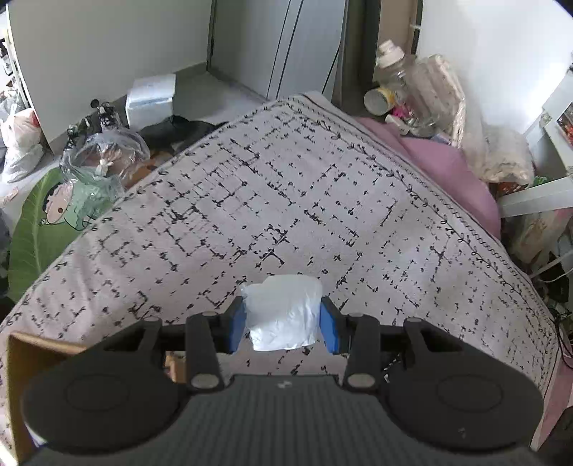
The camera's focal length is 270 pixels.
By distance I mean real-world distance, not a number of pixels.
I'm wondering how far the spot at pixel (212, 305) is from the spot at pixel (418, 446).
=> It comes to 231 mm.
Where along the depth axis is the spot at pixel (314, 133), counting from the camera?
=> Approximately 375 mm.
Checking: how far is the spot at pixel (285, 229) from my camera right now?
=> 295 mm.
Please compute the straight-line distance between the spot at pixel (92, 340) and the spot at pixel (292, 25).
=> Around 1109 mm.
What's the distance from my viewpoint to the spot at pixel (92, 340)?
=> It's roughly 202 mm from the lens.
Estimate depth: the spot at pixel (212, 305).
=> The camera is 245 mm from the spot at pixel (212, 305).
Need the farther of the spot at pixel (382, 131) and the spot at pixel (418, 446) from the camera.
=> The spot at pixel (382, 131), by depth.
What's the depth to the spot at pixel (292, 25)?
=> It's 780 mm away.
